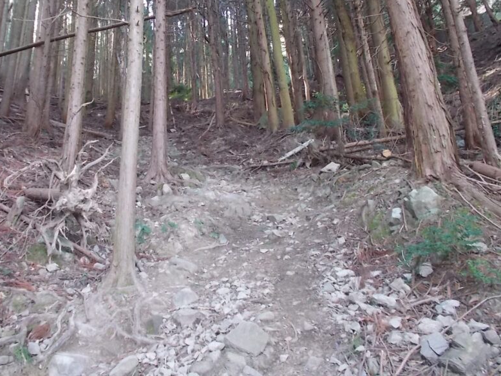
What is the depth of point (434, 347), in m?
2.420
